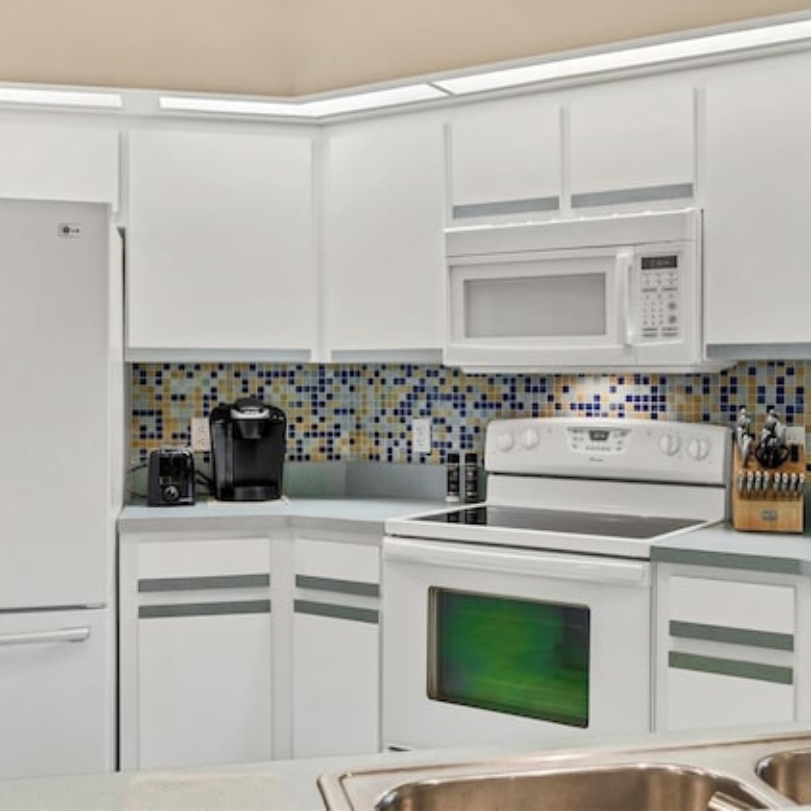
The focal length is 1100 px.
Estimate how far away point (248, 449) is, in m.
3.457
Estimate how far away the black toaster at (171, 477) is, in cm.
335.9
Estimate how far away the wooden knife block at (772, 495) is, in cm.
282.2
